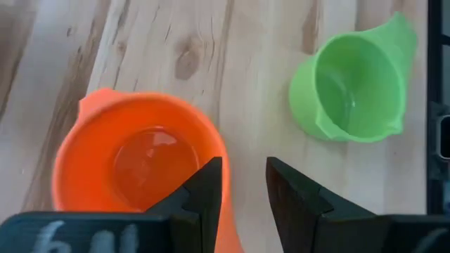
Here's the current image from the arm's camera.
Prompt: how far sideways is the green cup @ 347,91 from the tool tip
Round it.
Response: About 10 cm right.

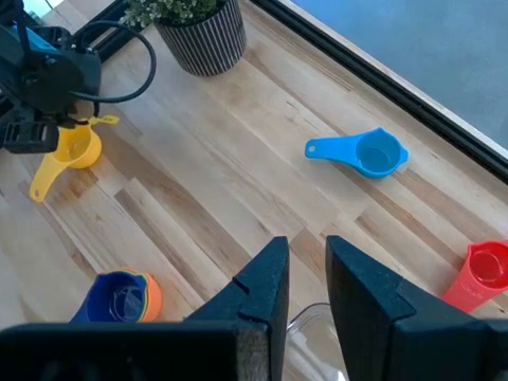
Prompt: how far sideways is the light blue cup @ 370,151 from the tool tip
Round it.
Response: About 12 cm right.

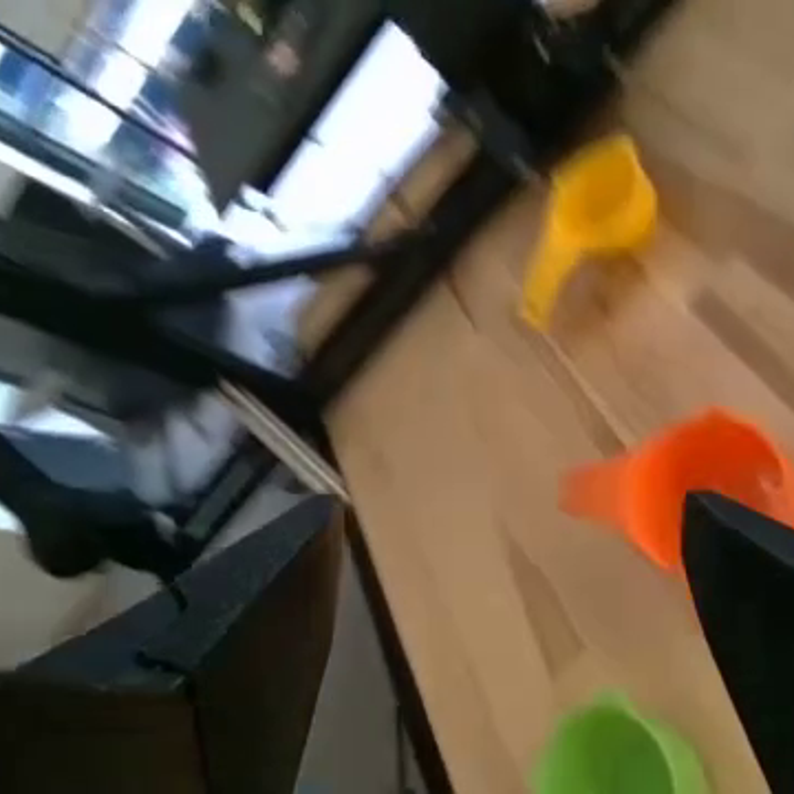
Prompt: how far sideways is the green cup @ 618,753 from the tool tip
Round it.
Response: About 8 cm right.

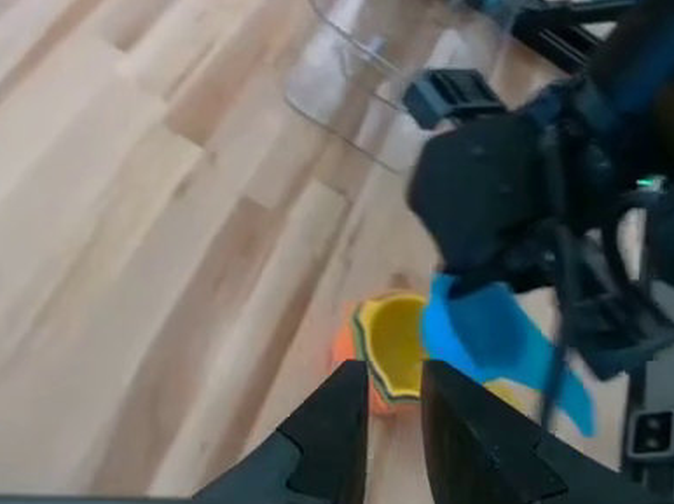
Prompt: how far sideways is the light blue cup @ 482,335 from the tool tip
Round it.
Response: About 6 cm right.

